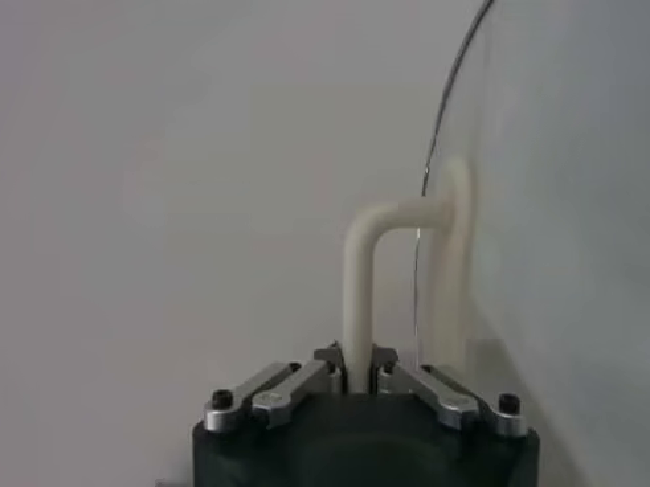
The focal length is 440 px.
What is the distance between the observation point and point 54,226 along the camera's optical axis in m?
0.51

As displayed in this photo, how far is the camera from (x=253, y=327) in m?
0.60

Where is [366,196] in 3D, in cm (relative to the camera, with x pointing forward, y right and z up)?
(50.9, 4.8, 5.5)

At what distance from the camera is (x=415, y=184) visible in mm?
503

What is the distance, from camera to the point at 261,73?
0.44 metres

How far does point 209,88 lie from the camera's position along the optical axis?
44.6 centimetres

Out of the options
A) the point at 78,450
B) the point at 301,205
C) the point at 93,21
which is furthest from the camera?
the point at 78,450

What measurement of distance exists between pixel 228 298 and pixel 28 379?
310mm

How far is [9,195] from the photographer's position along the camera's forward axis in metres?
0.49

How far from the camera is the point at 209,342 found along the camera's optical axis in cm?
60.7

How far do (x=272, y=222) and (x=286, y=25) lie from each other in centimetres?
21.3

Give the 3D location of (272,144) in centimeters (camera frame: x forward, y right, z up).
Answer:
(47.7, -5.7, 10.7)

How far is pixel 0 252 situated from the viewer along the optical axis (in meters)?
0.53

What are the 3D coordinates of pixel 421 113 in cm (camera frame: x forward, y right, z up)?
(46.4, 10.4, 13.9)

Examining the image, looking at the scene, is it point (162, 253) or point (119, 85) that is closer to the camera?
point (119, 85)

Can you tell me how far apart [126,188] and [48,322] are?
0.23m

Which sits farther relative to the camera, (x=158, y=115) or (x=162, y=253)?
(x=162, y=253)

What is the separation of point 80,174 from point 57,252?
11.0cm

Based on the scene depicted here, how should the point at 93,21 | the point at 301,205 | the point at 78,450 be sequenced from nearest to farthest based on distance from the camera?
the point at 93,21
the point at 301,205
the point at 78,450

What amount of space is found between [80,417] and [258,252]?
15.33 inches

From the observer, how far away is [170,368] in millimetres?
623

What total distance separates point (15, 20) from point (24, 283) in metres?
0.30
